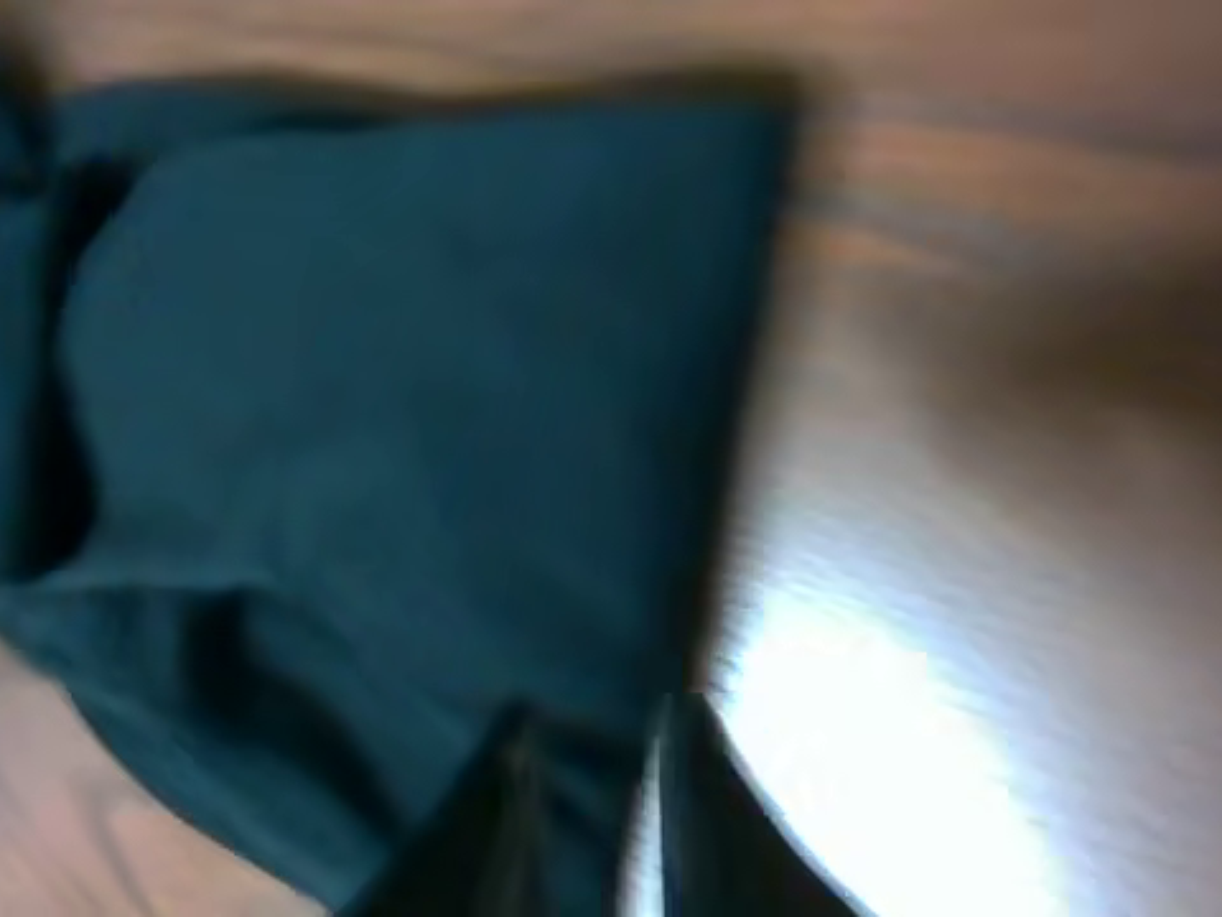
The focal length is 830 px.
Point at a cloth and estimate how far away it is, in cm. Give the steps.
Location: (263, 360)
Edges: (249, 855), (290, 92)
Span in pixels = √((290 - 249)² + (855 - 92)²) = 764 px
Actual span ≈ 21.6 cm
Depth = focal length · actual span / span in pixels = 830 · 21.6 / 764 = 23.5 cm
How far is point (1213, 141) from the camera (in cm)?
12.1
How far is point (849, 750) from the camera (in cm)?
15.4
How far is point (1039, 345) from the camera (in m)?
0.134
